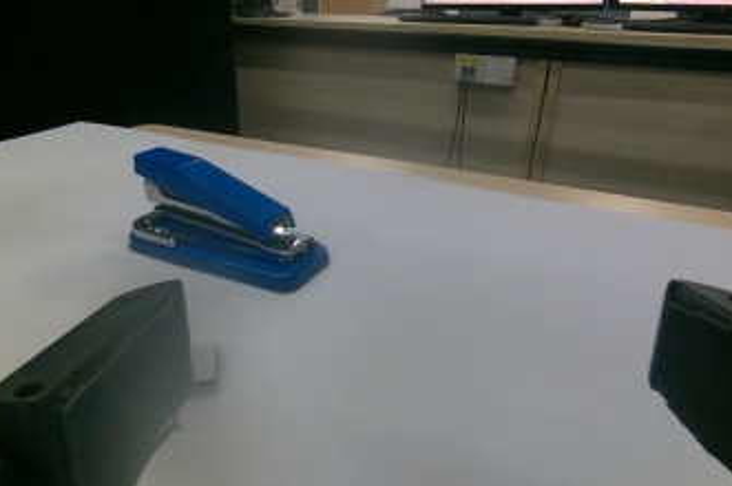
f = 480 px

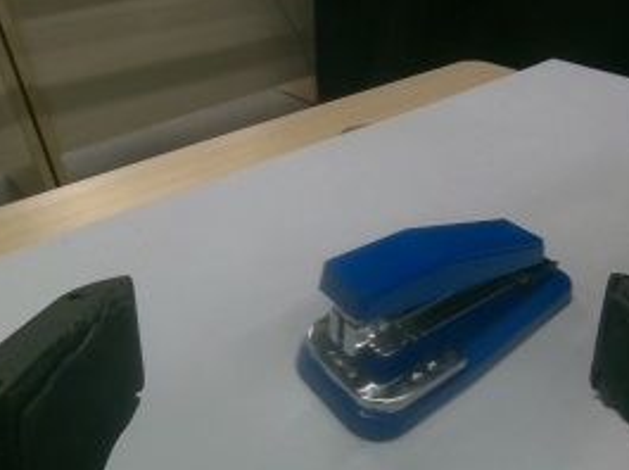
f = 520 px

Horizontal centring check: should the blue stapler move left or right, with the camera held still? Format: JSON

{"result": "left"}

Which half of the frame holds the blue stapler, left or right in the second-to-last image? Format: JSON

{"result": "left"}

